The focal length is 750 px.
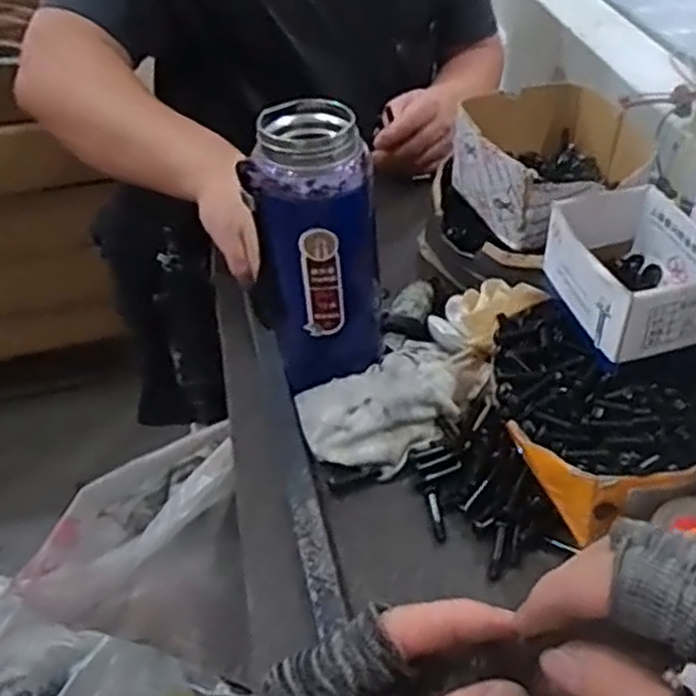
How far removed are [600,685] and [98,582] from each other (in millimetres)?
614

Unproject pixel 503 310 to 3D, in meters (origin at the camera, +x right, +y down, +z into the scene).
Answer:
(0.125, -0.030, 0.570)

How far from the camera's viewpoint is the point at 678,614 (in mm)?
203

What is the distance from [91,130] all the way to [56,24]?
145 millimetres

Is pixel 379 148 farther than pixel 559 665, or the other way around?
pixel 379 148

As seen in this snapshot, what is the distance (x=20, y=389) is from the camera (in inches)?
58.11

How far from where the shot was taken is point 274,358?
0.59 meters

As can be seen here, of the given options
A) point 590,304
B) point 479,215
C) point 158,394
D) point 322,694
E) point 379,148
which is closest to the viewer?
point 322,694

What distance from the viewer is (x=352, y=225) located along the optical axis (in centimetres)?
52.3

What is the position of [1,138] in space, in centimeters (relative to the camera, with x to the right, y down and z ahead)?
(-50.1, -31.9, 124.4)

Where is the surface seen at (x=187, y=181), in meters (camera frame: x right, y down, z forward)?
(-0.133, -0.149, 0.701)

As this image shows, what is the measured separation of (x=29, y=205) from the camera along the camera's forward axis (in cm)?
133.7

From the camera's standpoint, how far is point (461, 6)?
3.443 feet

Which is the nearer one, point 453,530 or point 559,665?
point 559,665

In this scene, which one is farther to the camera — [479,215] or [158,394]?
[158,394]

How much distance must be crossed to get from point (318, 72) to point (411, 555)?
0.69 metres

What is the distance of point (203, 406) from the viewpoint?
34.54 inches

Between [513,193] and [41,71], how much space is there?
1.610 feet

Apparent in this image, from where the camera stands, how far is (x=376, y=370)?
580 millimetres

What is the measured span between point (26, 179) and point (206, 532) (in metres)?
0.79

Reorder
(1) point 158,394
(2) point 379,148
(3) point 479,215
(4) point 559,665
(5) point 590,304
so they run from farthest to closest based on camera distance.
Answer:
1. (1) point 158,394
2. (2) point 379,148
3. (3) point 479,215
4. (5) point 590,304
5. (4) point 559,665

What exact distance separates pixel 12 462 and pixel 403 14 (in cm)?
99.7

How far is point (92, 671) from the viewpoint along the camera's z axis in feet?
3.32
